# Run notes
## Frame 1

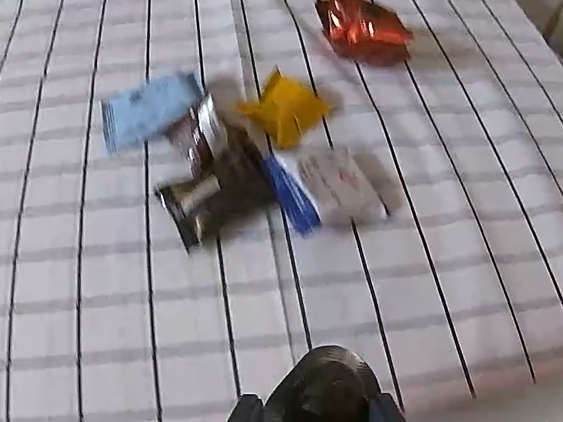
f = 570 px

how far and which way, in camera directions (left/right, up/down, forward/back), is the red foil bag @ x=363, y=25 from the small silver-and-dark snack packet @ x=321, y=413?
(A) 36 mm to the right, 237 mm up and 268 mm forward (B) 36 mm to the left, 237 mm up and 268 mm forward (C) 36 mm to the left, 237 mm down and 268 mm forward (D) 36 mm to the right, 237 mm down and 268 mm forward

(A) 36 mm to the right, 237 mm up and 268 mm forward

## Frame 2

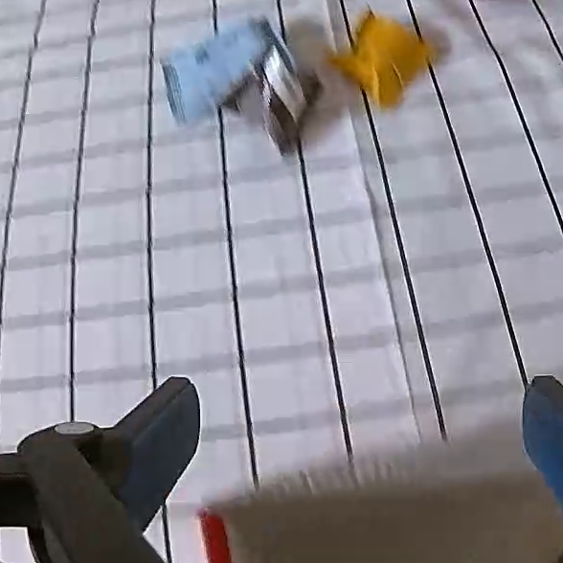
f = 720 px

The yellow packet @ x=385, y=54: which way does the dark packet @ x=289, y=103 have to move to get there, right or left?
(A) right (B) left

(A) right

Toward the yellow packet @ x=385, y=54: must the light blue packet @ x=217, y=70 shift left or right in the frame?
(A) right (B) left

(A) right

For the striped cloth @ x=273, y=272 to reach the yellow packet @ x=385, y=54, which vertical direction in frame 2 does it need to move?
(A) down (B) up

(B) up

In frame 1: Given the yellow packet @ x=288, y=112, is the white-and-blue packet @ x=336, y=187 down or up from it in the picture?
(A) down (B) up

(A) down

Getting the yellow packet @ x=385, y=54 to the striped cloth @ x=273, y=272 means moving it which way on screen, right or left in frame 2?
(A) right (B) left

(B) left

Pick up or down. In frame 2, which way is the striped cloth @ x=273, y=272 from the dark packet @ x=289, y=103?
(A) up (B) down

(B) down

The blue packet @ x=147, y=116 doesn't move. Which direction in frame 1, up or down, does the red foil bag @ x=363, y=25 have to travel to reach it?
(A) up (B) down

(B) down

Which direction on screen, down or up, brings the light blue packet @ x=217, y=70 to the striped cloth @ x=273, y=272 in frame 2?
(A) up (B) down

(B) down

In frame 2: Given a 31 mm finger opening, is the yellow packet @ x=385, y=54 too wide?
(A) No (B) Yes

(B) Yes

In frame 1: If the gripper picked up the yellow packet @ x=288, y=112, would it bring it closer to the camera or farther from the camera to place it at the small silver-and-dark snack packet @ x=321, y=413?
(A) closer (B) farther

(A) closer

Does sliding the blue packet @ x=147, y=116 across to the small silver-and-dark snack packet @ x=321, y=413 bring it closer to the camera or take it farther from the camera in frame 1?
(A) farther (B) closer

(B) closer

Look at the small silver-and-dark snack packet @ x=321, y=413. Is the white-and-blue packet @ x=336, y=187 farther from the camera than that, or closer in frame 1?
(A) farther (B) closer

(A) farther

